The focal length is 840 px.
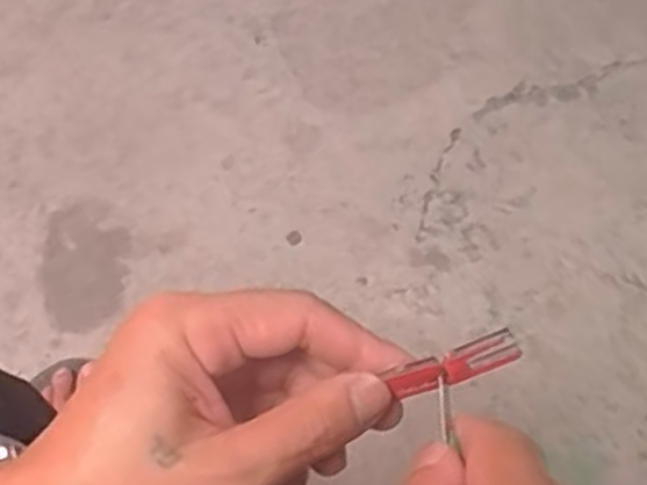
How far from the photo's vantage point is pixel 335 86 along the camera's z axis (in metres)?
1.012

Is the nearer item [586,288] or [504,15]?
[586,288]

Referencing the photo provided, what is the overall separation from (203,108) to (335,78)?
16.2 centimetres

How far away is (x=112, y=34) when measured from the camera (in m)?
1.075

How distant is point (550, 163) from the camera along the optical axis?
941 millimetres

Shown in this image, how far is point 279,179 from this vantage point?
0.961m

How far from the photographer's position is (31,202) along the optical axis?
0.965 meters

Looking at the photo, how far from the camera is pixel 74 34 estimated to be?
107.7 centimetres

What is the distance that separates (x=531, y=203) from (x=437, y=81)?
0.196 metres

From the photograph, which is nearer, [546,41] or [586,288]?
[586,288]

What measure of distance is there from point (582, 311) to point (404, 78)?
0.353m

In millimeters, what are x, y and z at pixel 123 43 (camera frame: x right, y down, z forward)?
(-252, -252, 1069)

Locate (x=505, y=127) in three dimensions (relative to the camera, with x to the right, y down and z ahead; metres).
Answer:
(0.211, -0.134, 0.967)

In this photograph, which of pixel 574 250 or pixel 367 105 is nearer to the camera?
pixel 574 250

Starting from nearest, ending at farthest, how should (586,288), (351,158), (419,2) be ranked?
(586,288), (351,158), (419,2)

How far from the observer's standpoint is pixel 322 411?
0.270 meters

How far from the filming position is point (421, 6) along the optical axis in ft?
3.489

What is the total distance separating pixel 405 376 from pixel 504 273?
619mm

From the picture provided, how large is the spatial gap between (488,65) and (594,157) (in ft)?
0.563

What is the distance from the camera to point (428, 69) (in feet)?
3.338

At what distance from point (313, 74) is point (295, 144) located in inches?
4.03

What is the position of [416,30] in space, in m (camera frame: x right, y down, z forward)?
(0.116, -0.265, 1.050)

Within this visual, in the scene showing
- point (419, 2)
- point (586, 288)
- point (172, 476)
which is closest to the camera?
point (172, 476)
